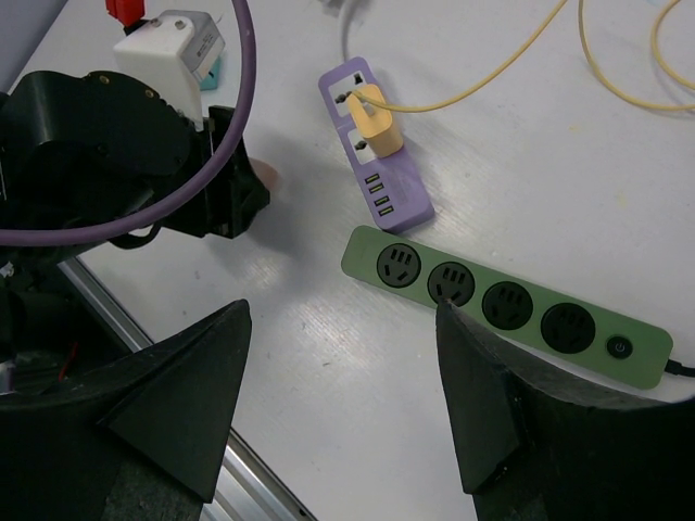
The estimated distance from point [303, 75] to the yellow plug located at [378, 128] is 6.1 inches.
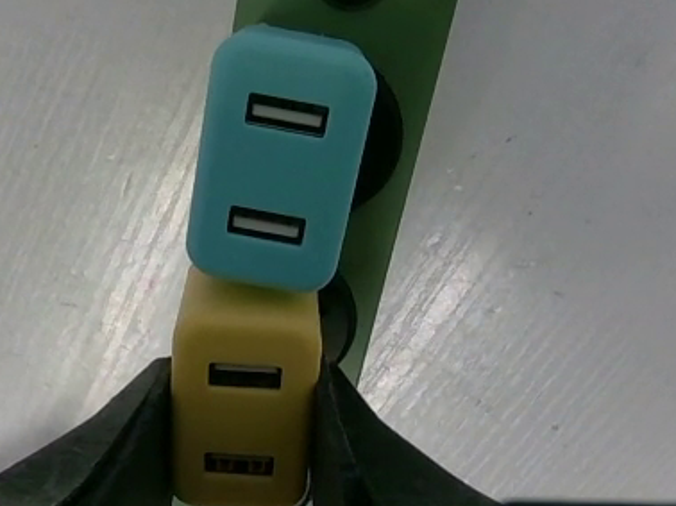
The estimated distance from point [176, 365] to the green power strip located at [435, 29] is 3.5 inches.
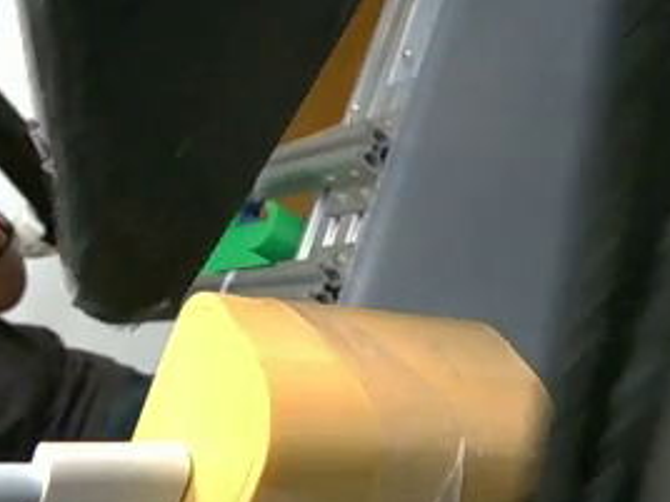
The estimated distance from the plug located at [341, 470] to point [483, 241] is 21.3 inches.
